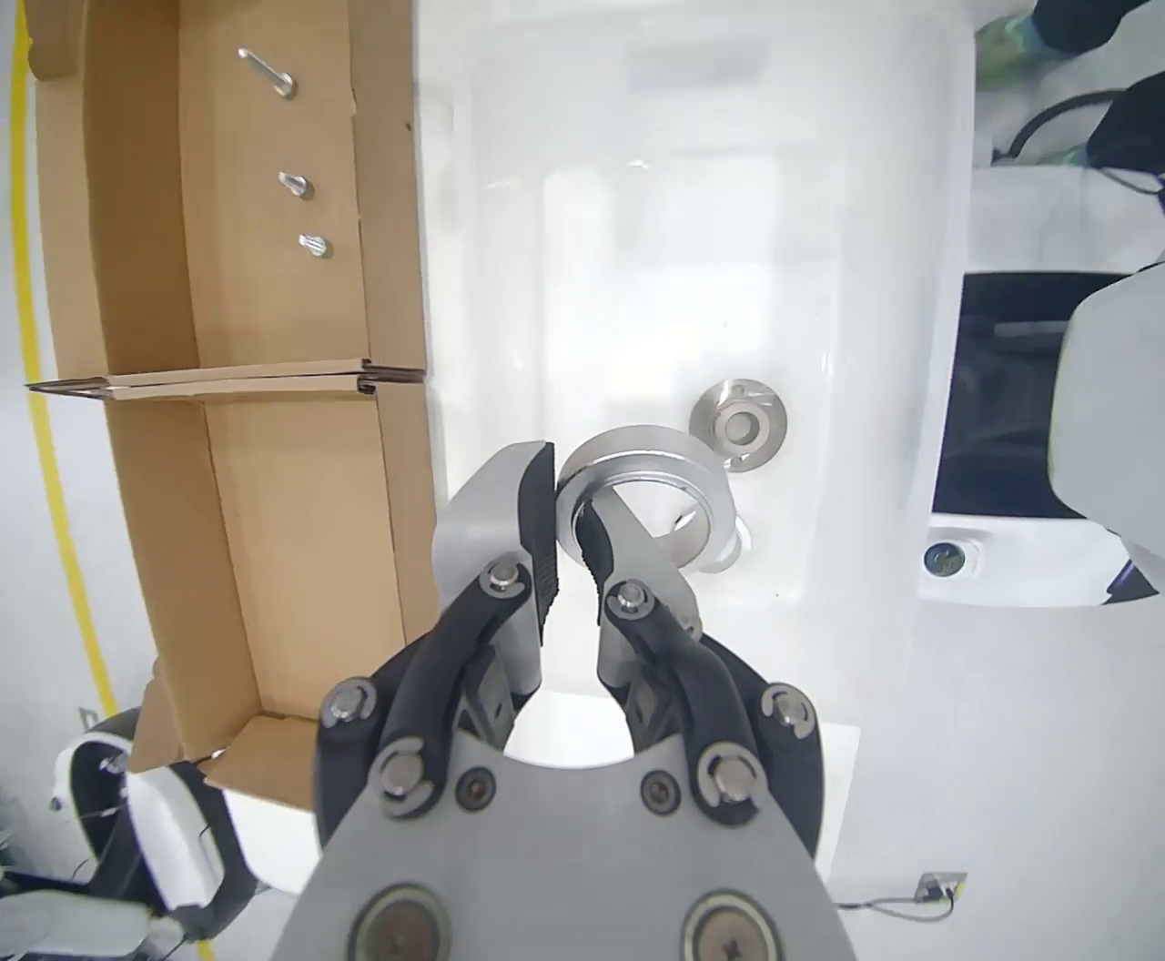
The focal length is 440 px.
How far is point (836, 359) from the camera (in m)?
0.248
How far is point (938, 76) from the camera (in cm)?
20.7
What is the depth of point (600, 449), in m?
0.123
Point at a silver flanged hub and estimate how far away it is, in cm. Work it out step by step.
Location: (742, 419)
Edges: (709, 388), (773, 455)
Apparent size = √((773 − 709)² + (455 − 388)²) = 93 px
Actual size ≈ 5.5 cm
Distance = focal length × actual size ÷ apparent size = 440 × 5.5 ÷ 93 = 26.0 cm
